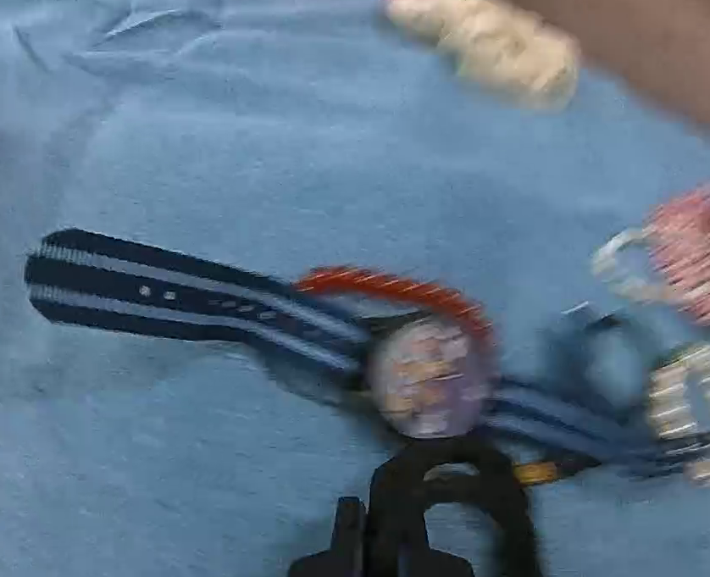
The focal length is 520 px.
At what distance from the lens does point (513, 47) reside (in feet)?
0.925

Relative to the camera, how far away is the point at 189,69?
8.29 inches

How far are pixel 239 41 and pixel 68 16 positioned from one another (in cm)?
9.4

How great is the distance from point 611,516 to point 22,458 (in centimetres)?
17.6

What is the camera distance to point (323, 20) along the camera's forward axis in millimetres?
275

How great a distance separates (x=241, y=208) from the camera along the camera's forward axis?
0.552ft

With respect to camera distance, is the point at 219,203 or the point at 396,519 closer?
the point at 396,519

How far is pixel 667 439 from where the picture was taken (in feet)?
0.476

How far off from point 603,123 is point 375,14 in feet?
0.561

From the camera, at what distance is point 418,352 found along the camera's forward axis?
5.72 inches

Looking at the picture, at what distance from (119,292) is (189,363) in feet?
0.115

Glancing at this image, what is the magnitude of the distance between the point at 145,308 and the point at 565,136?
0.261 metres

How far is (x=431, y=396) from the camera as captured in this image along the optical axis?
142 mm

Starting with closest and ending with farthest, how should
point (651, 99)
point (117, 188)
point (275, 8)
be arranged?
point (117, 188), point (275, 8), point (651, 99)

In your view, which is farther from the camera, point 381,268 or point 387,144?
point 387,144

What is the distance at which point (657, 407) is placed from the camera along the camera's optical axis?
180mm

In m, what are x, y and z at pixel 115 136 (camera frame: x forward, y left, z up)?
(0.173, 0.087, 0.059)

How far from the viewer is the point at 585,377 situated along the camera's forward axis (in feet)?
0.576

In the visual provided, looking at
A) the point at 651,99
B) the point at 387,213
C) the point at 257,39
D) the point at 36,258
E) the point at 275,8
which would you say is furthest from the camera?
the point at 651,99

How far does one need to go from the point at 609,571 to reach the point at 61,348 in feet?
0.581

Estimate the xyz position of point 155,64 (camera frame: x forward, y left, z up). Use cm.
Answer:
(20.7, 8.9, 10.3)

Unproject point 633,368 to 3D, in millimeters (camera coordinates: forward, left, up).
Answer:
(188, -113, -29)

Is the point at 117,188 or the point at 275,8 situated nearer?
the point at 117,188
